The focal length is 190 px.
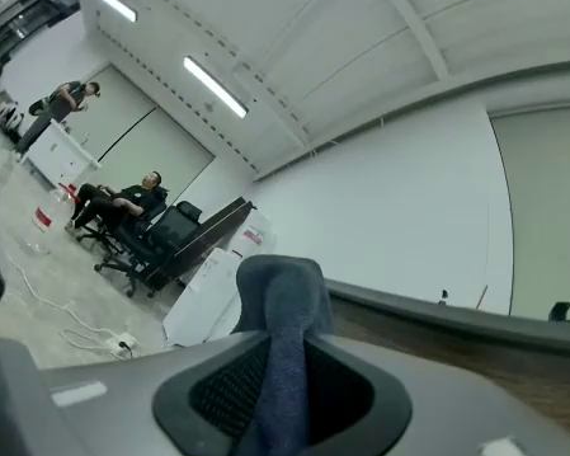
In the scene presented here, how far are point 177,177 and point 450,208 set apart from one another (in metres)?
3.934

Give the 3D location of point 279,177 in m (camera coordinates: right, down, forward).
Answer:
(-0.082, -0.821, 3.036)

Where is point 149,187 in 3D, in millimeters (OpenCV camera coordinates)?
(-1660, -516, 2047)

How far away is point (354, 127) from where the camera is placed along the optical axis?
1.899m

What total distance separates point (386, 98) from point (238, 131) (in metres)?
2.546

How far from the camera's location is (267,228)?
65.92 inches

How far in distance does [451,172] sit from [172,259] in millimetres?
2664

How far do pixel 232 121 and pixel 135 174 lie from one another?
6.612 ft

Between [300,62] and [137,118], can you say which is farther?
[137,118]

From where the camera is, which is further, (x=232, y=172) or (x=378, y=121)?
(x=232, y=172)

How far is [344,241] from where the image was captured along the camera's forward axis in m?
1.047

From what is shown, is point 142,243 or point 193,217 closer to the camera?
point 142,243

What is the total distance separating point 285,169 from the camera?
314.9 centimetres

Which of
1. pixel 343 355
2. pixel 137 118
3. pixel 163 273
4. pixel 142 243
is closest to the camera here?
pixel 343 355

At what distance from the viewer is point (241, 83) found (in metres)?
2.099

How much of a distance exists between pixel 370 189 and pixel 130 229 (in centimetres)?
223.9

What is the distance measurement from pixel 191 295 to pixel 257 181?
3053mm

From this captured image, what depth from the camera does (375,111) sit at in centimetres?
162.3

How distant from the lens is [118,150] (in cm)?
274.9

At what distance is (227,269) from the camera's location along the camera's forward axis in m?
1.431

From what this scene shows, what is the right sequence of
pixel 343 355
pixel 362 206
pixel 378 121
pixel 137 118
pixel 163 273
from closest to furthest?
pixel 343 355, pixel 362 206, pixel 378 121, pixel 163 273, pixel 137 118

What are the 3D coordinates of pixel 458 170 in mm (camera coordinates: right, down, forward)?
(877, -304, 750)

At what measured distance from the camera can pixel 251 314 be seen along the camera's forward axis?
11.2 centimetres
